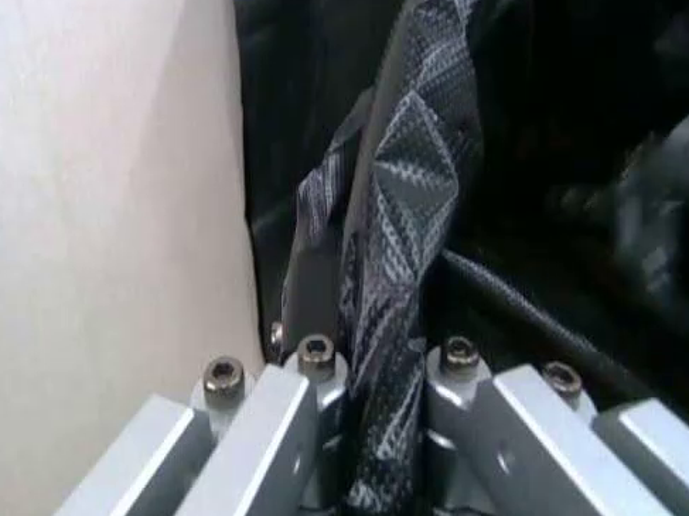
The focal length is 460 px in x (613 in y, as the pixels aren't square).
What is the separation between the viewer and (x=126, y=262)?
1.227 ft

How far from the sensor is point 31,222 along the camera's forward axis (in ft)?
1.101

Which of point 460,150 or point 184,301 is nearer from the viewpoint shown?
point 460,150

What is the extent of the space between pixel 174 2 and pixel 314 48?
10.9 centimetres

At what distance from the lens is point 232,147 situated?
1.259ft

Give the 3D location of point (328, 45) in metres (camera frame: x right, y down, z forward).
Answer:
(-0.012, -0.118, 0.338)

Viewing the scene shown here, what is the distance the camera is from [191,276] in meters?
0.400

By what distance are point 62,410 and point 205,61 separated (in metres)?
0.257

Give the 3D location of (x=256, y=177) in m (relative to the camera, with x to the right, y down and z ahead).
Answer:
(-0.063, -0.043, 0.325)

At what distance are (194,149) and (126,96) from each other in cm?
5.9

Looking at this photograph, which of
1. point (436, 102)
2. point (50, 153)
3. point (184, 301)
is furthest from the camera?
point (184, 301)

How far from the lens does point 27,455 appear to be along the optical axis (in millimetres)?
385

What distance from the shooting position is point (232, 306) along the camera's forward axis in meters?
0.425

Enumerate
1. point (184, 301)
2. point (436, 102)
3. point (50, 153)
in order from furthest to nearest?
point (184, 301) → point (50, 153) → point (436, 102)

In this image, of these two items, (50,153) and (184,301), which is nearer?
(50,153)

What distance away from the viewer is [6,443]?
1.230ft

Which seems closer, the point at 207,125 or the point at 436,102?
the point at 436,102

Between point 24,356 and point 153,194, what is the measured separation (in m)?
0.145

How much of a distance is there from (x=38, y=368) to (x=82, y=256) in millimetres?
83

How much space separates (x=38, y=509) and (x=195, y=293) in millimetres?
206

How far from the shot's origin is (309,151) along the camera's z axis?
34.0 centimetres

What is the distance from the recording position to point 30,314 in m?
0.354

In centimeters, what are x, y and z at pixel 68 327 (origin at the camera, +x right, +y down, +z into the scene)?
(-23.0, 4.3, 36.9)
